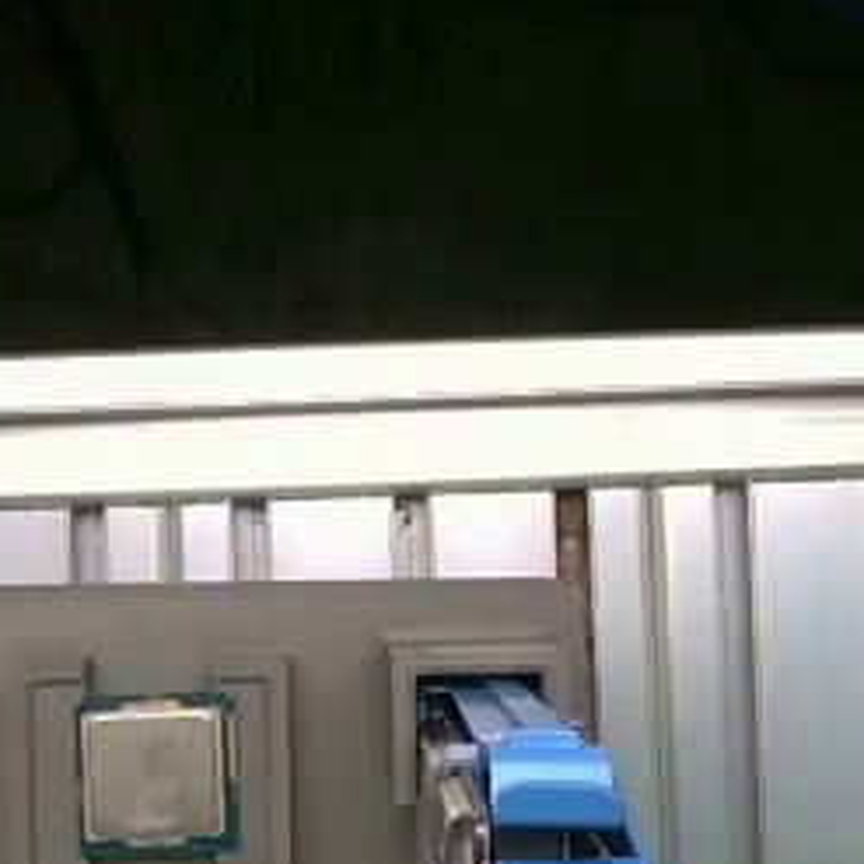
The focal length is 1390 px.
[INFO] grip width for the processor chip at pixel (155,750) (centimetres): 3.4
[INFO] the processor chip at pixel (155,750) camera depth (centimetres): 31.7
